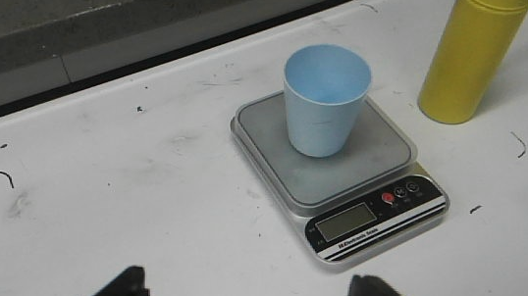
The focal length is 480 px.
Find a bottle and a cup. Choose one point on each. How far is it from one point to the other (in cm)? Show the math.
Bottle: at (489, 10), depth ≈ 42.7 cm
Cup: at (328, 77), depth ≈ 45.1 cm
Offset across the image ≈ 14.7 cm
Depth offset = 45.1 − 42.7 = 2.4 cm
Distance = √(offset across the image² + depth offset²) = √(14.7² + 2.4²) = 14.9 cm
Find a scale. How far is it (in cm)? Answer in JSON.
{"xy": [356, 201], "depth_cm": 45.2}
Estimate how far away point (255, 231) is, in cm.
45.6
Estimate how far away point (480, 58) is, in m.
0.47
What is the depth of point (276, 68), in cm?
59.5
